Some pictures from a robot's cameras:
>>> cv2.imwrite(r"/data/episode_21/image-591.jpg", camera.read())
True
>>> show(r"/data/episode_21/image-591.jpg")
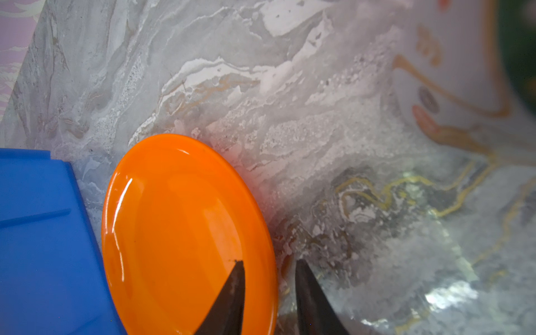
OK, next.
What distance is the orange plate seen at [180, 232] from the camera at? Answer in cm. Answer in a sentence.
The orange plate seen at [180, 232] sits 13.2 centimeters from the camera.

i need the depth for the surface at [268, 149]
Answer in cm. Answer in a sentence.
The distance between the lens and the surface at [268, 149] is 11.0 centimeters.

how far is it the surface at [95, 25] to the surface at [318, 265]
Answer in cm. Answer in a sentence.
The vector from the surface at [95, 25] to the surface at [318, 265] has a length of 26.9 centimeters.

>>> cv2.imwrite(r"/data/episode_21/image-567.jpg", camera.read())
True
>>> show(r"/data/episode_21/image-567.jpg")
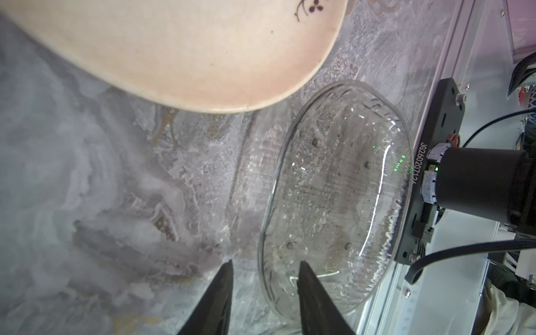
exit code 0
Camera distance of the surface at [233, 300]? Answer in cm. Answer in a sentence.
The surface at [233, 300] lies at roughly 10.9 centimeters from the camera.

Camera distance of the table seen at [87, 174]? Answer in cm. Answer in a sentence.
The table seen at [87, 174] is at a depth of 7.1 centimeters.

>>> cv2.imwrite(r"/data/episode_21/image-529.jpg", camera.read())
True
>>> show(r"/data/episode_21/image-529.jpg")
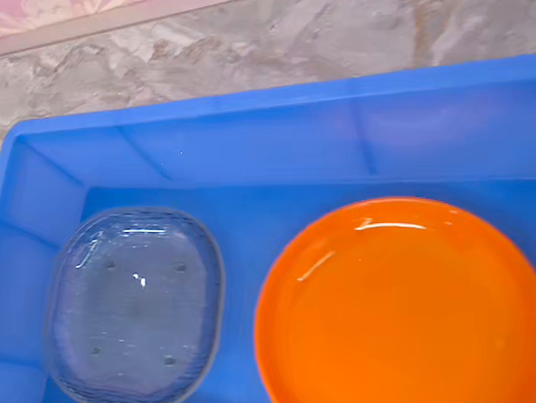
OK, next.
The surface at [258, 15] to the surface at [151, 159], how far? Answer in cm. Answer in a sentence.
Going straight from the surface at [258, 15] to the surface at [151, 159] covers 15.6 centimeters.

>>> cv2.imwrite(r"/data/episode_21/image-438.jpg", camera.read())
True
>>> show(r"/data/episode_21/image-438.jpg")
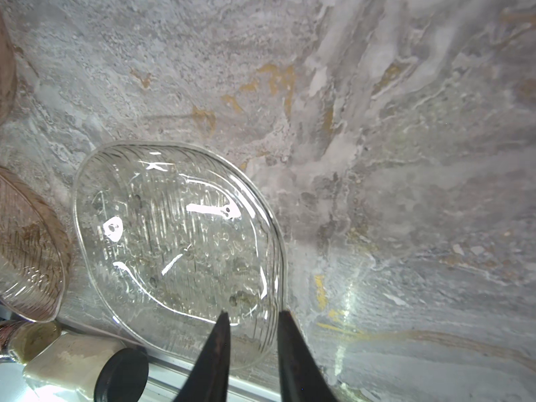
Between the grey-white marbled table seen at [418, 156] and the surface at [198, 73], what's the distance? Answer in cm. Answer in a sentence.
The estimated distance from the surface at [198, 73] to the grey-white marbled table seen at [418, 156] is 11.1 centimeters.

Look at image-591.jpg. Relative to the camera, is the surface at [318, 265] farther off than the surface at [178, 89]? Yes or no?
no

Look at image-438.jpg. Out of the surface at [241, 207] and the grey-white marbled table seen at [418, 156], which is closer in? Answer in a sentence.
When the surface at [241, 207] and the grey-white marbled table seen at [418, 156] are compared by distance to the camera, the closer is the grey-white marbled table seen at [418, 156].

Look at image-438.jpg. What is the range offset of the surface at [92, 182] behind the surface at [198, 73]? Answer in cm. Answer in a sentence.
Behind the surface at [198, 73], at a greater camera distance, sits the surface at [92, 182], by 4.2 centimeters.

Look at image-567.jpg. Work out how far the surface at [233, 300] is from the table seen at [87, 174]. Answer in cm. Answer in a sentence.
As the crow flies, the surface at [233, 300] to the table seen at [87, 174] is 9.4 centimeters.

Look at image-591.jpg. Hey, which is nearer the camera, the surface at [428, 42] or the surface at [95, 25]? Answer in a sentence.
From the camera's viewpoint, the closer of the surface at [428, 42] and the surface at [95, 25] is the surface at [428, 42].

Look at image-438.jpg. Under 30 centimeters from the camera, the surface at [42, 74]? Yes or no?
yes

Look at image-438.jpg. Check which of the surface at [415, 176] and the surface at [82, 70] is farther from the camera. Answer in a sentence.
Comparing the surface at [415, 176] with the surface at [82, 70], the object at greater depth is the surface at [82, 70].

